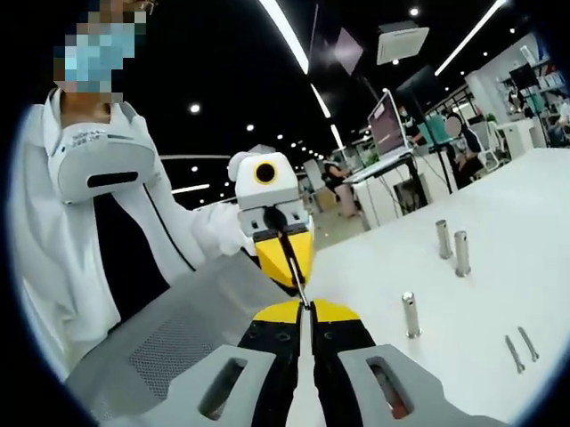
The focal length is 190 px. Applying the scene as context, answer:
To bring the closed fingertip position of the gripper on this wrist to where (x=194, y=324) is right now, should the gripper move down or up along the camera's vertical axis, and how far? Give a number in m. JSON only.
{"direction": "down", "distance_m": 0.089}

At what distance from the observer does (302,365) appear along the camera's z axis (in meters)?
0.186

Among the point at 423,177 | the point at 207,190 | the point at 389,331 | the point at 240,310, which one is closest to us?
the point at 389,331

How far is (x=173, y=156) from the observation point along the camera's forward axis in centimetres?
305.5

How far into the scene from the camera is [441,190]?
1.565 meters

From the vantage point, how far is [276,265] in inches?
5.14

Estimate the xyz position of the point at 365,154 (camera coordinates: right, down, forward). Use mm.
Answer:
(1804, -1677, 4568)

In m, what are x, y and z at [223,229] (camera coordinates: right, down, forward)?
(-0.139, 0.021, 0.336)

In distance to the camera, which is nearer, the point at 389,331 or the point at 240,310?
the point at 389,331

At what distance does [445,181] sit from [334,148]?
3716 millimetres

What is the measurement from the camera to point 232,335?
0.758 feet

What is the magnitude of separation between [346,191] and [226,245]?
3.553 metres

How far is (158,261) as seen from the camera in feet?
0.809

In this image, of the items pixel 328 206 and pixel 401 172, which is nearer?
pixel 401 172

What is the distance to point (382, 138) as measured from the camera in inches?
29.84

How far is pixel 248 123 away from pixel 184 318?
4075mm

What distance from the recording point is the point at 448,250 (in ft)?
0.774

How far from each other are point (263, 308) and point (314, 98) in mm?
4307

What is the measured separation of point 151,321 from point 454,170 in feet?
8.267

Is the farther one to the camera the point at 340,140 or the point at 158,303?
the point at 340,140

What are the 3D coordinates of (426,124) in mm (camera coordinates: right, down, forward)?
(1196, -871, 1294)

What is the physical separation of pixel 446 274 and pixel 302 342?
0.237m

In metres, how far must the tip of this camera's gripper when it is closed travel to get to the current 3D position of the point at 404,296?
0.103

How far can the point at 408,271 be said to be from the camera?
0.274 meters

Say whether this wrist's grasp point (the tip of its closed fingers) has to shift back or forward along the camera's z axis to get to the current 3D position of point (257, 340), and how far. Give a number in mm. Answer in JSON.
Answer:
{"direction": "back", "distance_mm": 63}

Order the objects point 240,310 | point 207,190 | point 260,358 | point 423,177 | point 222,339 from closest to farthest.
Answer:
point 260,358 < point 222,339 < point 240,310 < point 423,177 < point 207,190

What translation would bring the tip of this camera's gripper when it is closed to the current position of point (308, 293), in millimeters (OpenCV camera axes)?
(20, 95, 246)
